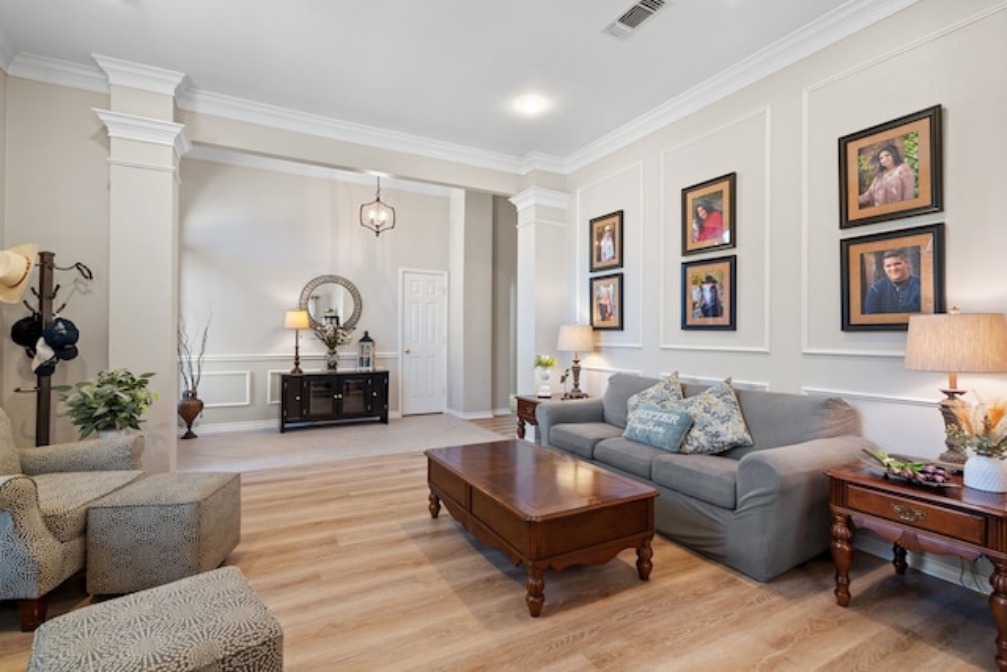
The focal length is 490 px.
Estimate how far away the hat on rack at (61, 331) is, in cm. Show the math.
Edges: (43, 333), (79, 333)
Real size ≈ 23.8 cm
Apparent size = 79 - 43 = 36 px
Distance = focal length * real size / apparent size = 490 * 23.8 / 36 = 323.9 cm
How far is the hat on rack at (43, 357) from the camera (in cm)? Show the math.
Edges: (41, 337), (33, 372)
Real size ≈ 23.3 cm
Apparent size = sqrt((41 - 33)^2 + (372 - 337)^2) = 36 px
Distance = focal length * real size / apparent size = 490 * 23.3 / 36 = 317.1 cm
